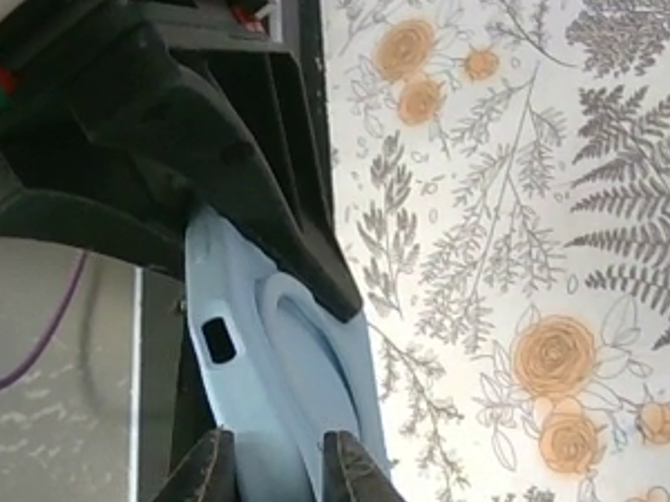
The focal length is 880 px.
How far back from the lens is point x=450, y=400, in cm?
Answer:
42.9 centimeters from the camera.
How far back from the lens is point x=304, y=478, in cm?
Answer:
15.6 centimeters from the camera.
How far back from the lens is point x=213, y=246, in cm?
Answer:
20.8 centimeters from the camera.
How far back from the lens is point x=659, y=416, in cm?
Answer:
37.2 centimeters from the camera.
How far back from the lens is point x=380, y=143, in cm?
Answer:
51.4 centimeters from the camera.
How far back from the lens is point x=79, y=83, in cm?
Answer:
16.9 centimeters from the camera.
